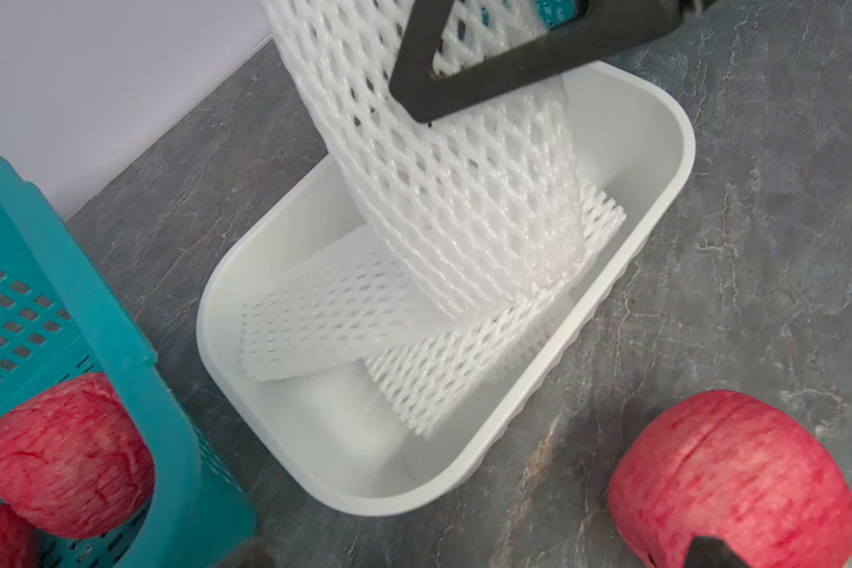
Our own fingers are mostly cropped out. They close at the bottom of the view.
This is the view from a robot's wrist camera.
Query: Should the TCP slide left or right to align with the bare pinkish-red apple at (722, 471)?
Result: Right.
Query: how far forward along the gripper's pointing direction is the bare pinkish-red apple at (722, 471) relative to the finger tips
Result: It's 4.7 centimeters.
